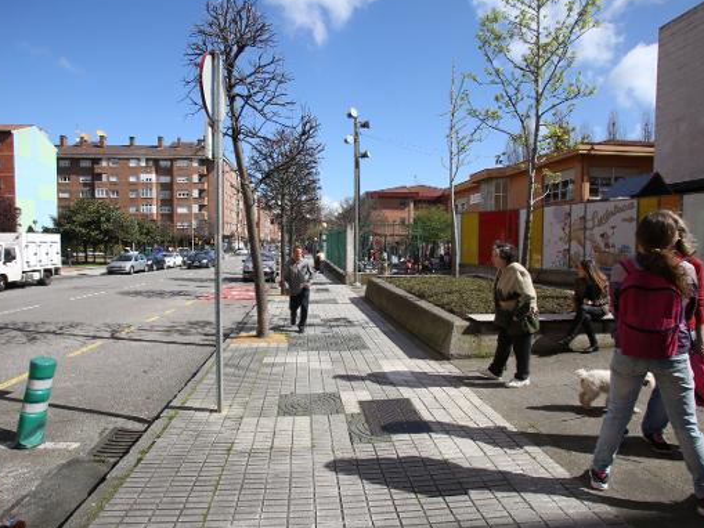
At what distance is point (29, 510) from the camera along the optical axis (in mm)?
3434

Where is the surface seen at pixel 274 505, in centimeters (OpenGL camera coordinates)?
(-49, -153, -346)

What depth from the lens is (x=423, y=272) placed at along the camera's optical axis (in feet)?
88.9

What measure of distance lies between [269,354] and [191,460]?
164 inches

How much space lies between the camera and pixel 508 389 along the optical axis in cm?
619

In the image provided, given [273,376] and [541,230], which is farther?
[541,230]

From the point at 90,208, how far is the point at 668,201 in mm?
51731

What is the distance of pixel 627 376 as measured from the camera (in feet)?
11.8

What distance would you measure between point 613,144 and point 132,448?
31.2m

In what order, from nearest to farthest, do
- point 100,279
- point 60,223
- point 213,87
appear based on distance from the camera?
point 213,87, point 100,279, point 60,223

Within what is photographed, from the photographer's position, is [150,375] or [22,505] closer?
[22,505]

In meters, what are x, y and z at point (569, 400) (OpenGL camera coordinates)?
(2.21, -1.39, -5.70)

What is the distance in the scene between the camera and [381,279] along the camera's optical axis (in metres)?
16.7

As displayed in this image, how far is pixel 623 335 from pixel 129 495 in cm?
340

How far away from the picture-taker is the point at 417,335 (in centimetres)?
967

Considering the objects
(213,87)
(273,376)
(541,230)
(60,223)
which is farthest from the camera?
(60,223)

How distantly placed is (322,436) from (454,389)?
2.03 meters

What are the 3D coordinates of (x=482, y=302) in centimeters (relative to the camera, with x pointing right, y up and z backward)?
(225, -66, -963)

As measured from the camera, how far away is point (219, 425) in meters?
5.05

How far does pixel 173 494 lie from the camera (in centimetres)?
363

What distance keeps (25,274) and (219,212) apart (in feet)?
73.5

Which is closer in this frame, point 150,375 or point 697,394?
point 697,394

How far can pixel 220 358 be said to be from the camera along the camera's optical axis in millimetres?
5461
